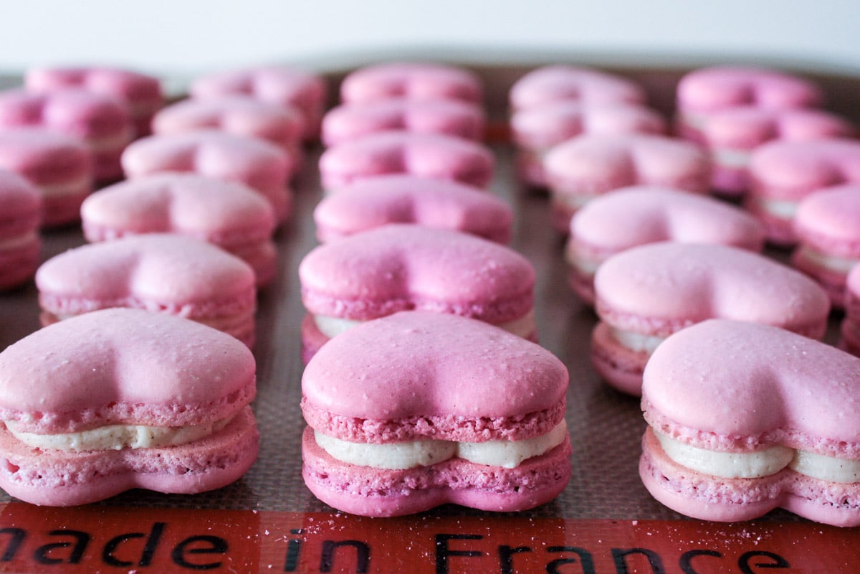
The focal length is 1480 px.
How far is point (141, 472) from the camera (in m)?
0.26
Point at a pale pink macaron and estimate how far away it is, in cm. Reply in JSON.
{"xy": [435, 419], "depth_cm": 25.8}
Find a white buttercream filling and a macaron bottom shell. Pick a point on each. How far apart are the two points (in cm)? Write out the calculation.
White buttercream filling: at (441, 450), depth ≈ 26.3 cm
Macaron bottom shell: at (433, 483), depth ≈ 26.3 cm
Difference across the image ≈ 0.6 cm
Depth difference = 26.3 − 26.3 = 0.0 cm
Total distance = √(difference across the image² + depth difference²) = √(0.6² + 0.0²) = 0.6 cm
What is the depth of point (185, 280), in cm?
30.5
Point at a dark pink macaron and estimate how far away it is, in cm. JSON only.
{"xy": [413, 280], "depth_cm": 30.4}
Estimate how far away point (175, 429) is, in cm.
26.4
